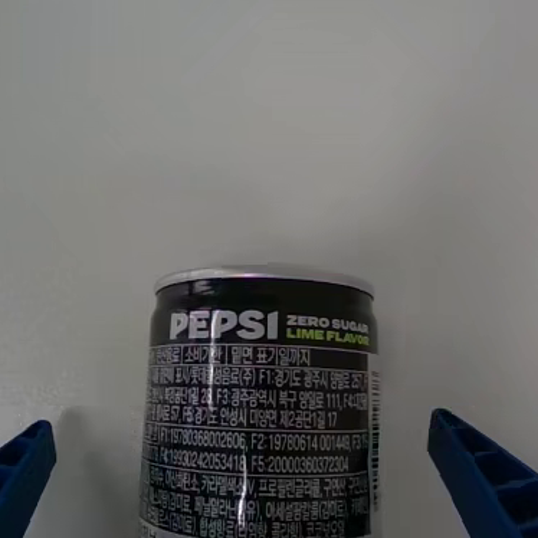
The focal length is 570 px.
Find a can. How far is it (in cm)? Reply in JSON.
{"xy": [265, 484], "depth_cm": 10.1}
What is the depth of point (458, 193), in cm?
17.5
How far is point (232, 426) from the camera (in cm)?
10.4
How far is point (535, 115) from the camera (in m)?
0.18
